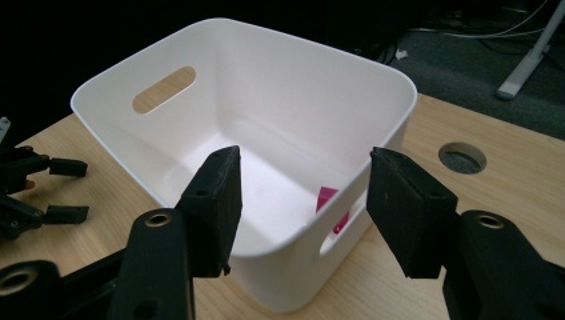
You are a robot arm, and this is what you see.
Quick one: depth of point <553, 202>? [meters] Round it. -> 0.28 m
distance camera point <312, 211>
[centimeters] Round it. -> 31 cm
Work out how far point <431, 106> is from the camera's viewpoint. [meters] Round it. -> 0.39 m
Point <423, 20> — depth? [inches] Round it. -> 69 in
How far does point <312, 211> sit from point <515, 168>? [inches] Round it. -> 9 in
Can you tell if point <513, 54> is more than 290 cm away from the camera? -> no
